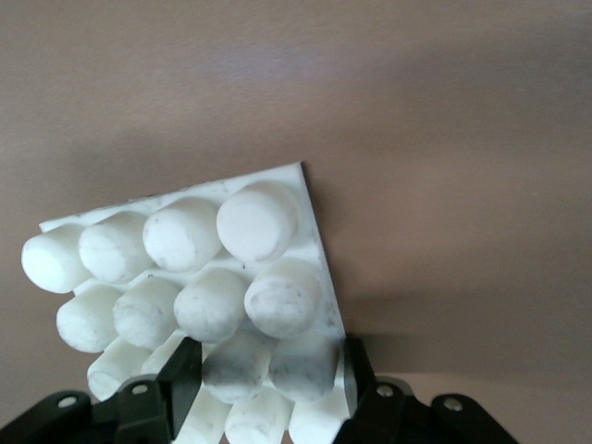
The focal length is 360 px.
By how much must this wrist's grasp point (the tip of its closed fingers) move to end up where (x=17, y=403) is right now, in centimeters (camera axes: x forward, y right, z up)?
(7.8, -18.0, -6.3)

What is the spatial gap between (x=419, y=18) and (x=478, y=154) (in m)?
0.05

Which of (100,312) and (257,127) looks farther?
(100,312)

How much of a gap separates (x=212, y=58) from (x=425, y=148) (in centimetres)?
8.2

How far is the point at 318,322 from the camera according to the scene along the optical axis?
15.0 cm

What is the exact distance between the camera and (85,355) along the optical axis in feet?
0.68

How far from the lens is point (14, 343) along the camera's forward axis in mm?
218

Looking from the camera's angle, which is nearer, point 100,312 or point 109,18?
point 109,18

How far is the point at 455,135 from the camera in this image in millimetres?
118

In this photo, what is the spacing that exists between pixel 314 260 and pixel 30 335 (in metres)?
0.19

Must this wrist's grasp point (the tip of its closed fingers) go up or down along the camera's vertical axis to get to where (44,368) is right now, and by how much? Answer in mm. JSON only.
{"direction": "down", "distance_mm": 30}

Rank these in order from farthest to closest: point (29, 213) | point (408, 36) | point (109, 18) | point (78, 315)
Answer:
point (29, 213) > point (78, 315) > point (109, 18) > point (408, 36)

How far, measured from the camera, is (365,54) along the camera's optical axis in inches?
4.54

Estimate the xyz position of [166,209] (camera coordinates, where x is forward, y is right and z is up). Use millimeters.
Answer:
(130, -48, 5)

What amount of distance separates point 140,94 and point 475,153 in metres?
0.13

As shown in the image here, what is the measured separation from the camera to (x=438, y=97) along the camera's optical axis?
0.377ft

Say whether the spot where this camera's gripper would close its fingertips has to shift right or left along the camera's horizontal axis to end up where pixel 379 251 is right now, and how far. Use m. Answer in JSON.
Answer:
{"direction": "right", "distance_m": 0.042}

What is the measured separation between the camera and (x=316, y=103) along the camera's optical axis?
0.12 metres

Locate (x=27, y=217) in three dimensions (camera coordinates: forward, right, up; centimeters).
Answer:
(17.7, -13.6, 0.3)

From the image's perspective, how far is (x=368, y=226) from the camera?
0.14 metres

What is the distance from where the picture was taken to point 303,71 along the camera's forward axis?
0.12 metres

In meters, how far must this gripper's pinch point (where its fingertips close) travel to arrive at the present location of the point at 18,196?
0.15

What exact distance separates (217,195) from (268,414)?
0.325 feet

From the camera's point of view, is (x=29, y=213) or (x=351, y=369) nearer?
(x=351, y=369)

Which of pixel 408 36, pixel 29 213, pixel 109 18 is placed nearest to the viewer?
pixel 408 36

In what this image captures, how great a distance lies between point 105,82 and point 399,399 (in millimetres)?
157

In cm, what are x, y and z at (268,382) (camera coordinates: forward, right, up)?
(16.4, -1.4, -7.3)
